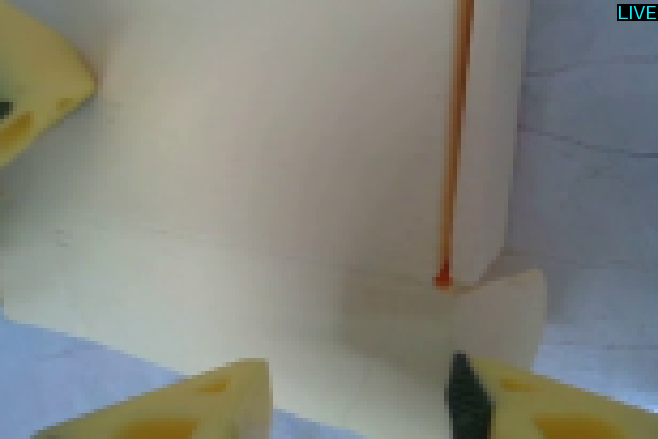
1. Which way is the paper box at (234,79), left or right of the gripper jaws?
left
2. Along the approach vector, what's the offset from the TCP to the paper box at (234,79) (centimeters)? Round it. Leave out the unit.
4
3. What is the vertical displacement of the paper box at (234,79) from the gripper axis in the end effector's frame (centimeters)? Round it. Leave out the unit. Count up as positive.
+5
